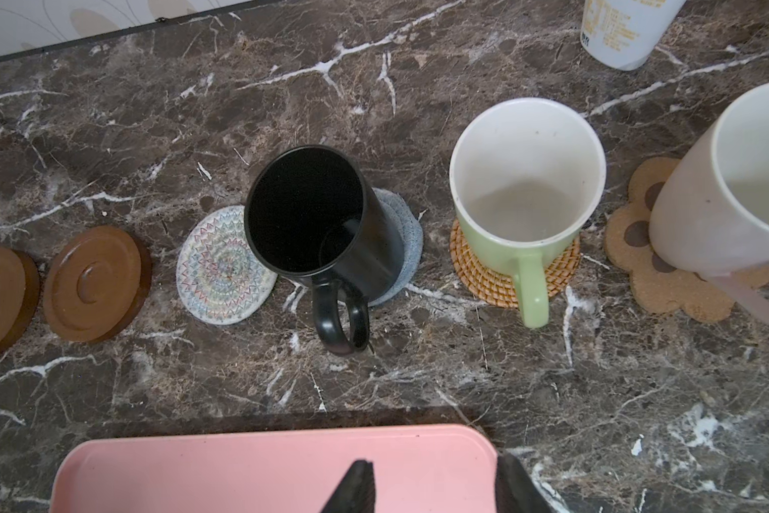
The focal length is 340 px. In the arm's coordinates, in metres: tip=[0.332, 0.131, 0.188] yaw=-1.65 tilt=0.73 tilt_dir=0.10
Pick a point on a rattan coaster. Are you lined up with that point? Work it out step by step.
Rattan coaster: at (488, 284)
Going straight down, the gripper lands at: (472, 414)
Error right in the image ≈ 0.015 m
Error up in the image ≈ 0.096 m
Image right, in the arm's axes = (cos(yaw), sin(yaw)) = (cos(-1.65), sin(-1.65)) = (-0.079, -0.997)
Image up, in the arm's axes = (-sin(yaw), cos(yaw)) = (0.997, -0.079)
Move = error right × image right + error up × image up = 0.015 × (-0.079, -0.997) + 0.096 × (0.997, -0.079) = (0.095, -0.023) m
Target = tip + move = (0.332, 0.131) + (0.095, -0.023) = (0.427, 0.108) m
Distance to move = √(0.095² + (-0.023)²) = 0.098 m
Lined up (within 0.02 m)? 0.098 ≥ 0.02, so no
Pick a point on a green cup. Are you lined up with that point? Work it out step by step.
Green cup: at (528, 168)
Going straight down, the gripper lands at: (472, 414)
Error right in the image ≈ 0.047 m
Error up in the image ≈ 0.159 m
Image right, in the arm's axes = (cos(yaw), sin(yaw)) = (cos(-1.65), sin(-1.65)) = (-0.079, -0.997)
Image up, in the arm's axes = (-sin(yaw), cos(yaw)) = (0.997, -0.079)
Move = error right × image right + error up × image up = 0.047 × (-0.079, -0.997) + 0.159 × (0.997, -0.079) = (0.155, -0.059) m
Target = tip + move = (0.332, 0.131) + (0.155, -0.059) = (0.487, 0.072) m
Distance to move = √(0.155² + (-0.059)²) = 0.166 m
Lined up (within 0.02 m)? 0.166 ≥ 0.02, so no
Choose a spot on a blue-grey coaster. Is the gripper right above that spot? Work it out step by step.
Blue-grey coaster: at (403, 215)
Going straight down, the gripper lands at: (472, 414)
Error right in the image ≈ -0.058 m
Error up in the image ≈ 0.157 m
Image right, in the arm's axes = (cos(yaw), sin(yaw)) = (cos(-1.65), sin(-1.65)) = (-0.079, -0.997)
Image up, in the arm's axes = (-sin(yaw), cos(yaw)) = (0.997, -0.079)
Move = error right × image right + error up × image up = -0.058 × (-0.079, -0.997) + 0.157 × (0.997, -0.079) = (0.161, 0.045) m
Target = tip + move = (0.332, 0.131) + (0.161, 0.045) = (0.493, 0.176) m
Distance to move = √(0.161² + 0.045²) = 0.167 m
Lined up (within 0.02 m)? 0.167 ≥ 0.02, so no
